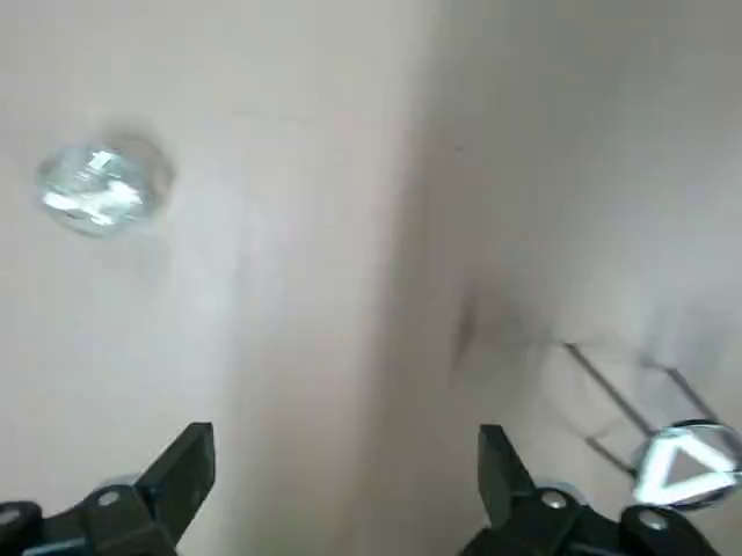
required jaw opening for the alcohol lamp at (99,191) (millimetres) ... 107
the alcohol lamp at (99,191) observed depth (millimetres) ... 403
